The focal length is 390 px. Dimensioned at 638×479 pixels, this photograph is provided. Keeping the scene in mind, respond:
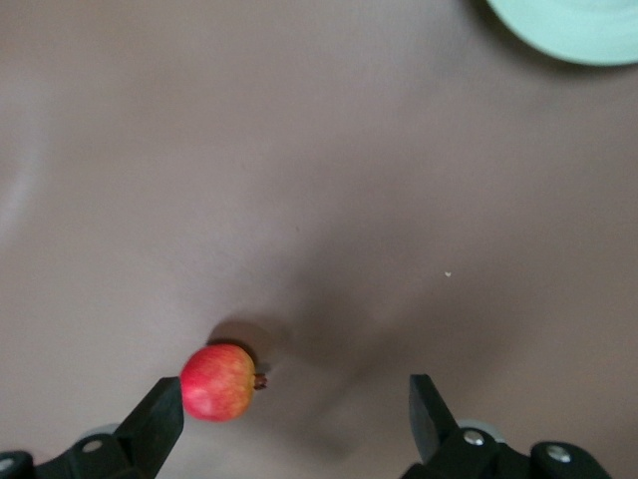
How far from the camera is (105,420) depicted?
1.585ft

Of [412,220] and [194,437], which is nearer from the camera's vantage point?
[412,220]

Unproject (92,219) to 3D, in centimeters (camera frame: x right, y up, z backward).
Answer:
(-22.9, 2.2, -38.3)

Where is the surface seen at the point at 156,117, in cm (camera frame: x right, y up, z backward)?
(-14.8, 11.0, -34.2)

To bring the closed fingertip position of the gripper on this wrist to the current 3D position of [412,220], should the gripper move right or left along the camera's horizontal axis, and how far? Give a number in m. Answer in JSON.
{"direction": "right", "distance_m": 0.094}

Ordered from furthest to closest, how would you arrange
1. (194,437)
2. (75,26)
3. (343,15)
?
(194,437) > (75,26) > (343,15)

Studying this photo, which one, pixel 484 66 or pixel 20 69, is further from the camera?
pixel 20 69

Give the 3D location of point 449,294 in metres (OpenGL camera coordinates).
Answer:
(0.124, -0.052, -0.375)

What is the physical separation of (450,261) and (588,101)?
0.17 meters

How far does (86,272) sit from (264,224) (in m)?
0.21

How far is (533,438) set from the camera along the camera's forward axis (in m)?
0.43

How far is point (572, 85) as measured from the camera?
30.0 cm

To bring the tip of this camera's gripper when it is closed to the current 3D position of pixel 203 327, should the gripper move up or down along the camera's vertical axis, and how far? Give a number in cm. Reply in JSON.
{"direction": "down", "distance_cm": 3.4}

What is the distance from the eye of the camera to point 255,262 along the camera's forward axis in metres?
0.38

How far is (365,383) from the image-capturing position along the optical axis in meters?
0.42

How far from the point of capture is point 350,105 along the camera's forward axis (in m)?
0.32

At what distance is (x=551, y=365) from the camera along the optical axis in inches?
15.42

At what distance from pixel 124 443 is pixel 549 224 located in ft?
1.17

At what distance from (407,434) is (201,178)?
36.1cm

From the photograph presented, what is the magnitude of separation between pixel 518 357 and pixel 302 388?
9.13 inches

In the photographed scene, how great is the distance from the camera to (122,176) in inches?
14.36

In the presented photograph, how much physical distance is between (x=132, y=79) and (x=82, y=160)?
9.4cm

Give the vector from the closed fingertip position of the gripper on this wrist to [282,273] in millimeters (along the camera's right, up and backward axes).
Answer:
(-28, 27, -221)

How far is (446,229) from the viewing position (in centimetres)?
35.2

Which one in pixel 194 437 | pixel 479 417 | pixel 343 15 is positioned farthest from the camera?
pixel 194 437

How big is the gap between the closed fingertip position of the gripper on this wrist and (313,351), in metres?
0.26

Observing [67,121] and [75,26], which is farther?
[67,121]
